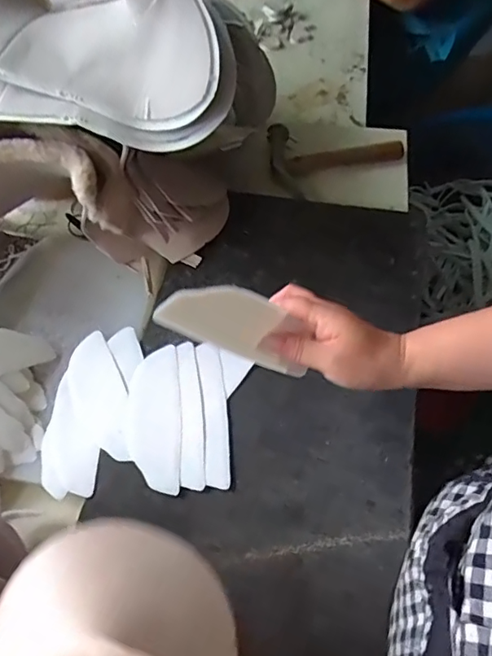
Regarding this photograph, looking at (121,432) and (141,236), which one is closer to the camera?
(121,432)

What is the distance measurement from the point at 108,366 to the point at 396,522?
32.4cm

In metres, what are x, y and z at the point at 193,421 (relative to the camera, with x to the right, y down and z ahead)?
(-0.053, 0.094, 0.527)

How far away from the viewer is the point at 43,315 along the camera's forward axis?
600mm

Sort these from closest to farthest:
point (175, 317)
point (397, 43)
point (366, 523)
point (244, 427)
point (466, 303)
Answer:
1. point (175, 317)
2. point (366, 523)
3. point (244, 427)
4. point (466, 303)
5. point (397, 43)

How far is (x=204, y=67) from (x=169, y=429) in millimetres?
338

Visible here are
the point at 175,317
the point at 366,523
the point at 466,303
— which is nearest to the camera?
the point at 175,317

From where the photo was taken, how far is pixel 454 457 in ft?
1.957

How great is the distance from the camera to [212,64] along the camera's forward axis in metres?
0.453

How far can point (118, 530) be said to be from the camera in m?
0.382

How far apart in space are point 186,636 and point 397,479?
0.242 m

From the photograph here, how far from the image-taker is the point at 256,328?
1.423 ft

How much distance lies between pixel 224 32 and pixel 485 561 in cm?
45.4

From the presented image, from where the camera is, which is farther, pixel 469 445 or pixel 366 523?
pixel 469 445

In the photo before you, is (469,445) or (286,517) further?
(469,445)

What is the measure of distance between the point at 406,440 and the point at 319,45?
0.680m

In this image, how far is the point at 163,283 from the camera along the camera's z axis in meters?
0.611

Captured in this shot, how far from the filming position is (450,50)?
928 mm

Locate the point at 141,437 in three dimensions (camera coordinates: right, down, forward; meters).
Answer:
(-0.104, 0.109, 0.523)

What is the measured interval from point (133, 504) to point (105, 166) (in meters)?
0.344

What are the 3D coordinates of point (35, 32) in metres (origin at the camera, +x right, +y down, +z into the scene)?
(-0.205, -0.288, 0.510)

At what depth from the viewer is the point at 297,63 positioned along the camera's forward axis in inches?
33.28

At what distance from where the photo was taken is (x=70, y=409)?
0.539 m
